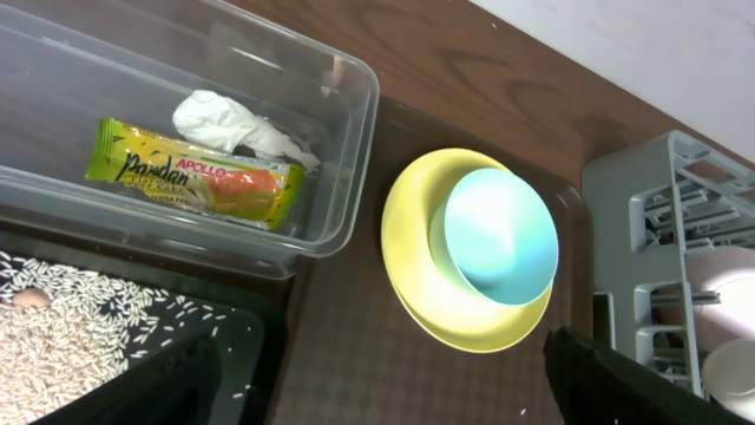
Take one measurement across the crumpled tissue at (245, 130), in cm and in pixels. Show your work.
True span ≈ 10.3 cm
Edge pixels: (177, 108), (312, 153)
Span in the image = √((312 - 177)² + (153 - 108)²) = 142 px
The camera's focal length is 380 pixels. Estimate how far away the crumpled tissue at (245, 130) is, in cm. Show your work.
Distance = focal length × true span / span in the image = 380 × 10.3 / 142 = 27.6 cm
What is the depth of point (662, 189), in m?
0.384
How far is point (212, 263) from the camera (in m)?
0.272
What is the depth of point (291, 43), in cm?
24.3
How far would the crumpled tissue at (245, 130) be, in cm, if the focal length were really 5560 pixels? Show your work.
Distance = focal length × true span / span in the image = 5560 × 10.3 / 142 = 403.3 cm
